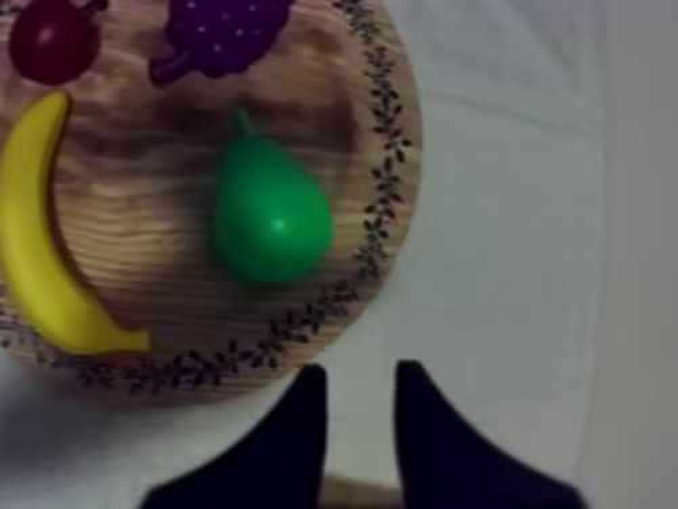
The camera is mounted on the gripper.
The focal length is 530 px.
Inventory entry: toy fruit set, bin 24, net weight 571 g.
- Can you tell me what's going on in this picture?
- A gripper hovers over a white surface beside a round wooden plate with a dark leafy border that holds several toy fruits.
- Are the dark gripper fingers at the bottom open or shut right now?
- Open, with a gap between them
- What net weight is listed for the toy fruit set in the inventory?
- The listed net weight is 571 g.
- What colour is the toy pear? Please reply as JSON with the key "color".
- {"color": "green"}
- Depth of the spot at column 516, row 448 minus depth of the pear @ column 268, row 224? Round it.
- 14 centimeters
